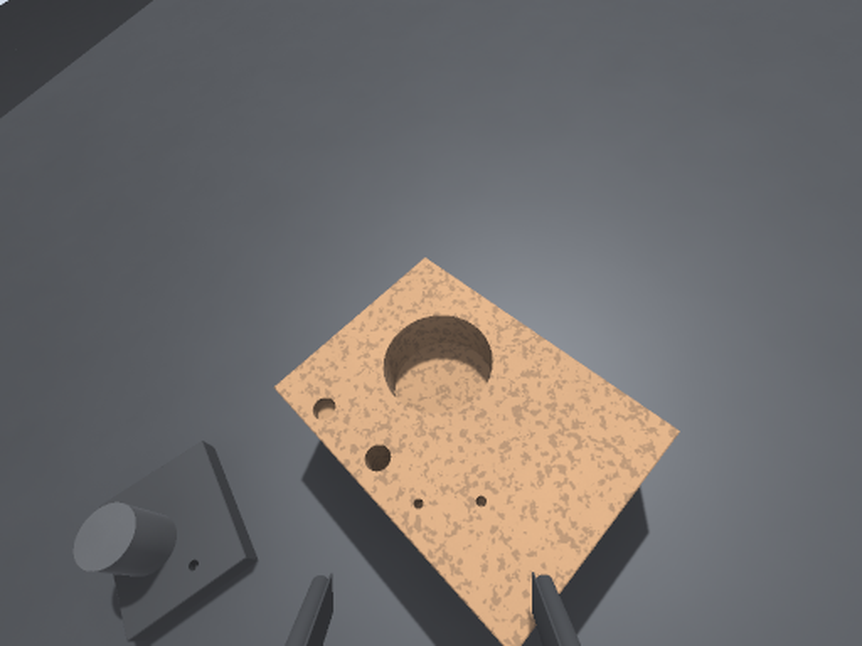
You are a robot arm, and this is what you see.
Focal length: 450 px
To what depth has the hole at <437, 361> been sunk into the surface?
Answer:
Around 1.1 inches
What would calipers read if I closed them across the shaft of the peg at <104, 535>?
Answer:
Around 1.2 inches
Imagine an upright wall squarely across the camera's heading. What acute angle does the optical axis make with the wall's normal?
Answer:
Around 56 deg
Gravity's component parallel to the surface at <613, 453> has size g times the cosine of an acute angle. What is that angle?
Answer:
Around 90 deg
